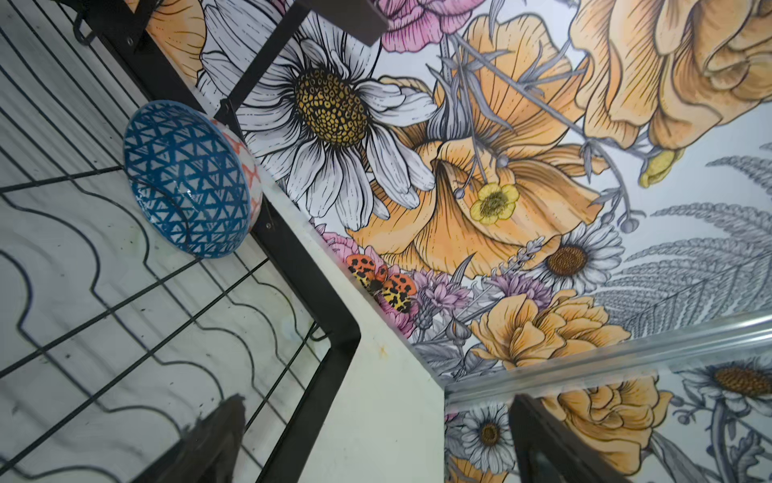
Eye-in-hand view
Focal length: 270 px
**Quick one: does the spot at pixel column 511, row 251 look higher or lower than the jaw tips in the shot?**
In the shot, the spot at pixel column 511, row 251 appears higher than the jaw tips.

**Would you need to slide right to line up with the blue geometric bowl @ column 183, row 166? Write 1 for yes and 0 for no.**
0

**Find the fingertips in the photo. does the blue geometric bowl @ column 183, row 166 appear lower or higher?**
The blue geometric bowl @ column 183, row 166 is higher in the photo.

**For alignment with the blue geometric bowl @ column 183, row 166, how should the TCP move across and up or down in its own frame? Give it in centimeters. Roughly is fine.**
The gripper should go 18 centimeters left and 4 centimeters up.

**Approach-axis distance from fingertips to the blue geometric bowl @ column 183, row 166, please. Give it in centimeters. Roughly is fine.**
Still 20 centimeters.

